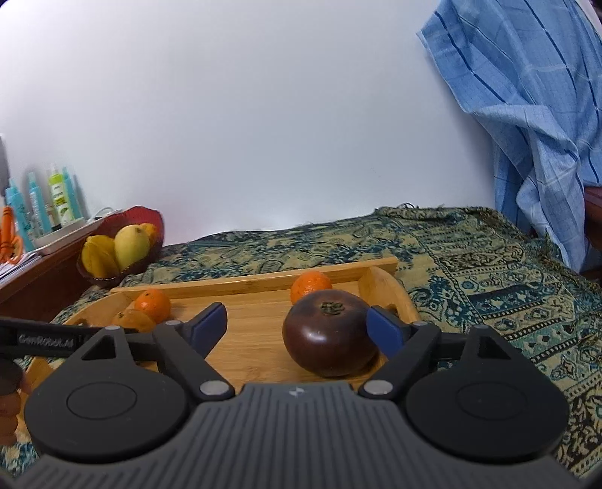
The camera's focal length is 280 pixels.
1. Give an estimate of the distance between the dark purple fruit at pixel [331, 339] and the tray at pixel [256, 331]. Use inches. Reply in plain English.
Measured point to point, the dark purple fruit at pixel [331, 339] and the tray at pixel [256, 331] are 3.8 inches apart.
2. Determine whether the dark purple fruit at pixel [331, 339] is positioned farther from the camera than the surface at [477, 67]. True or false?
False.
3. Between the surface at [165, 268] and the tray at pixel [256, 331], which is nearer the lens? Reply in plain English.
Out of the tray at pixel [256, 331] and the surface at [165, 268], closest to the camera is the tray at pixel [256, 331].
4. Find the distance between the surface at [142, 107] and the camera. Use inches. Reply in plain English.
The surface at [142, 107] is at a depth of 23.3 inches.
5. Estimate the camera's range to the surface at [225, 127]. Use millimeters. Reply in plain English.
Relative to the camera, the surface at [225, 127] sits at a depth of 592 millimeters.
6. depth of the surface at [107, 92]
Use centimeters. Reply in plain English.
The range from the camera to the surface at [107, 92] is 57.9 centimeters.
